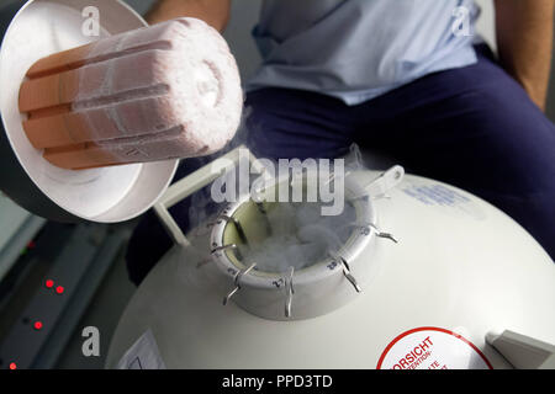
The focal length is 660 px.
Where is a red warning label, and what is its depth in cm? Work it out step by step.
Location: (432, 351)
Endpoints: (384, 351), (482, 353)
Size in the image = sqrt((482 - 384)**2 + (353 - 351)**2) = 98 px
True size ~ 10.8 cm
Distance = focal length * true size / size in the image = 660 * 10.8 / 98 = 72.7 cm
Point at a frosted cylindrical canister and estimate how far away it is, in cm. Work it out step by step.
Location: (135, 99)
Endpoints: (24, 121), (238, 79)
Size in the image = sqrt((238 - 24)**2 + (121 - 79)**2) = 218 px
True size ~ 21.4 cm
Distance = focal length * true size / size in the image = 660 * 21.4 / 218 = 64.8 cm
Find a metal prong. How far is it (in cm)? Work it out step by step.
Location: (375, 230)
Endpoints: (347, 224), (397, 240)
Size in the image = sqrt((397 - 347)**2 + (240 - 224)**2) = 52 px
True size ~ 6.0 cm
Distance = focal length * true size / size in the image = 660 * 6.0 / 52 = 76.2 cm
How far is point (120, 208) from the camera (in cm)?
79.7
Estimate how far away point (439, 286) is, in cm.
75.6
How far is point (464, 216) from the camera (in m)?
0.846
